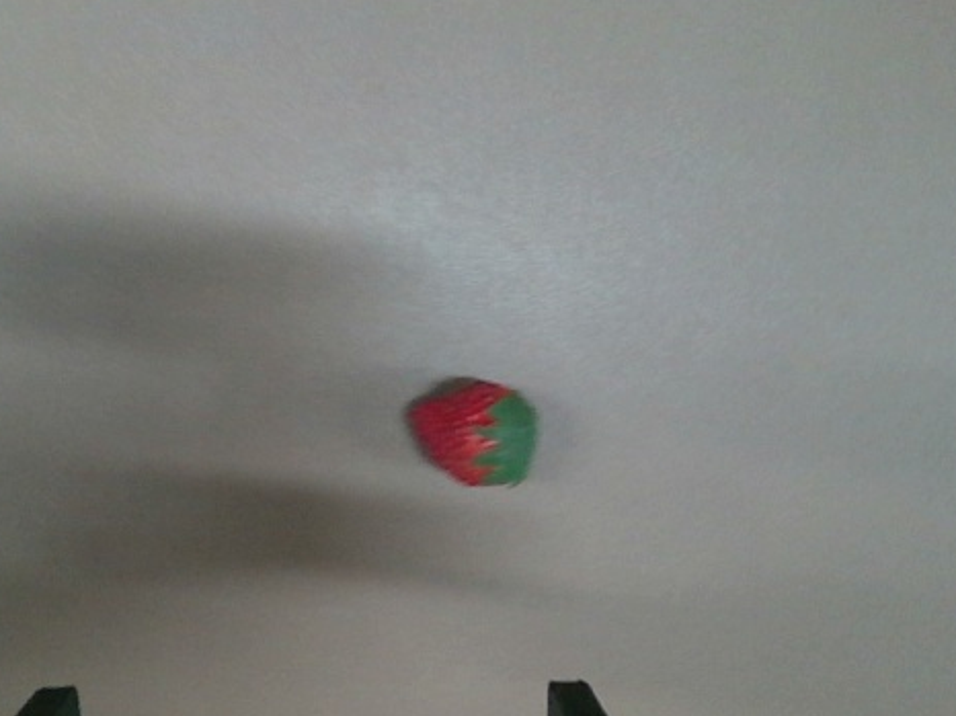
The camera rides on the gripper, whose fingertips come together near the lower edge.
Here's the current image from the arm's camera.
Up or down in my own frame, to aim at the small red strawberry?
up
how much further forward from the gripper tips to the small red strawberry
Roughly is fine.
7 cm
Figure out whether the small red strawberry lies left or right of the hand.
right
